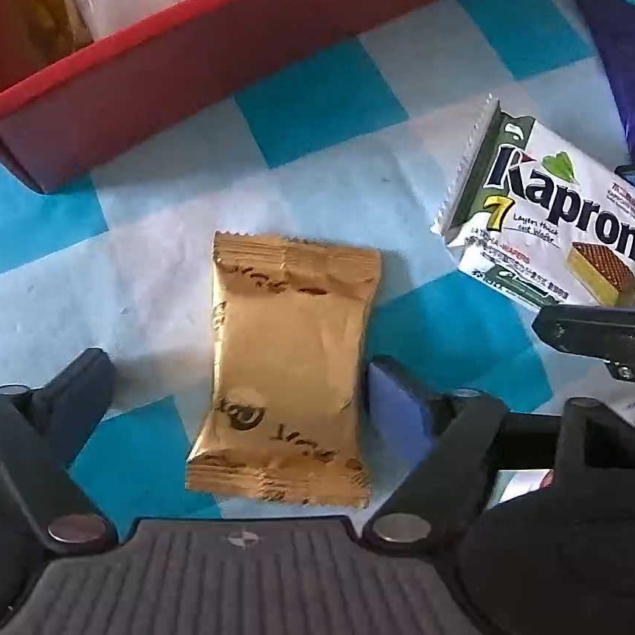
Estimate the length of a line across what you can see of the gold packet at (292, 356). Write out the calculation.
Actual size ≈ 7.5 cm
Edge pixels: (275, 500), (307, 242)
Apparent size = √((307 − 275)² + (500 − 242)²) = 260 px
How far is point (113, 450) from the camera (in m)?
0.148
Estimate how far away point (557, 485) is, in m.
0.062
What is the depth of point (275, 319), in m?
0.154
